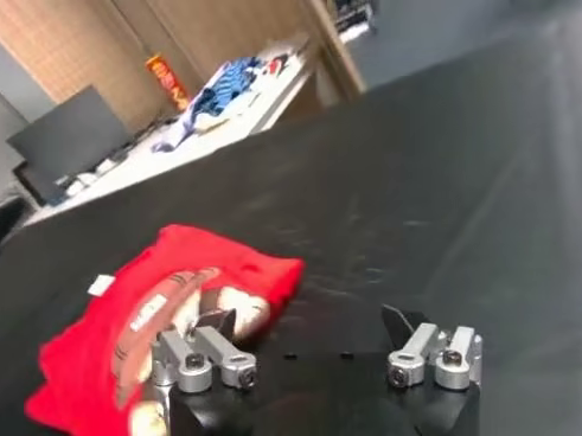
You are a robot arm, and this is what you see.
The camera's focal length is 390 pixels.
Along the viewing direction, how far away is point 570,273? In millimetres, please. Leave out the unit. 232
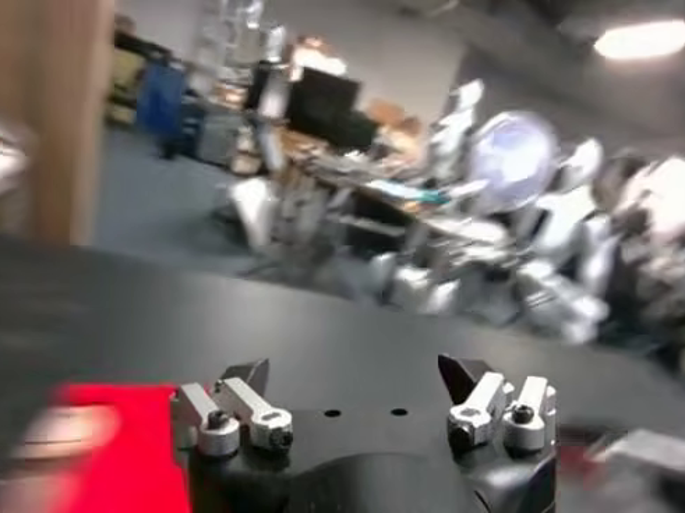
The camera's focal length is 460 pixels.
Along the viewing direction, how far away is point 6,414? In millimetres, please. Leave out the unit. 299
